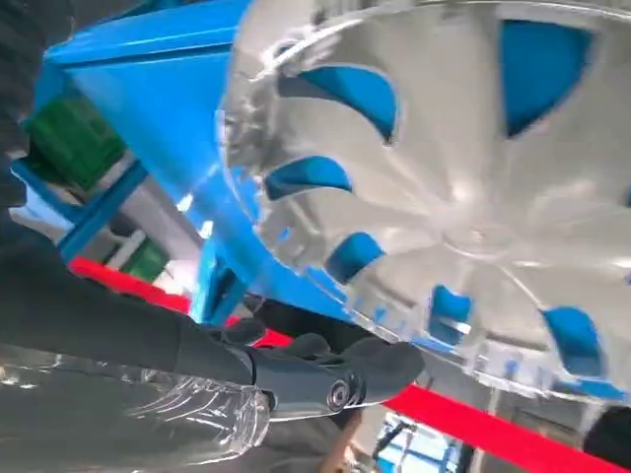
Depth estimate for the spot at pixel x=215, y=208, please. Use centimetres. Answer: Its depth is about 42.4 cm.
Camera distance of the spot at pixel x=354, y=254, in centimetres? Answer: It's about 36.6 cm away.
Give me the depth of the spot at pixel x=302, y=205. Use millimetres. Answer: I'd estimate 327 mm.
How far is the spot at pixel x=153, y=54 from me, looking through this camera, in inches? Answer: It's about 11.4 in away.
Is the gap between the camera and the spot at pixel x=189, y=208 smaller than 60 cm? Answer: yes
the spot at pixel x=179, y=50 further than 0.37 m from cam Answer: no
